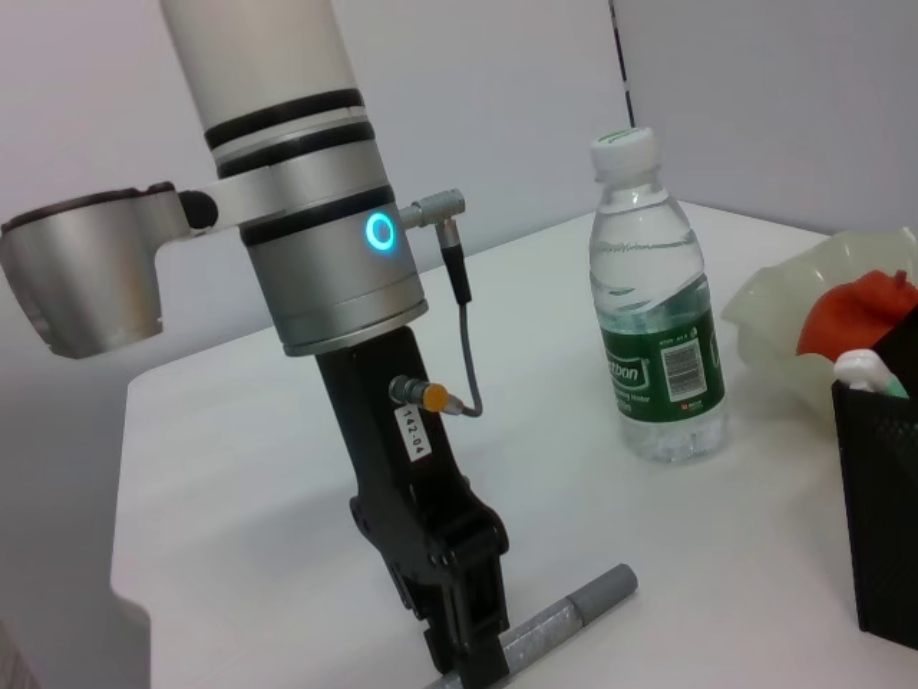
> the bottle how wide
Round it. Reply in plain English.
Around 6 cm across.
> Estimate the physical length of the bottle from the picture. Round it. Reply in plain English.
Around 18 cm long.
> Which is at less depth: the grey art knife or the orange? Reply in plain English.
The grey art knife, by the look of it.
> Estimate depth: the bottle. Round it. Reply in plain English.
Depth: 45 cm.
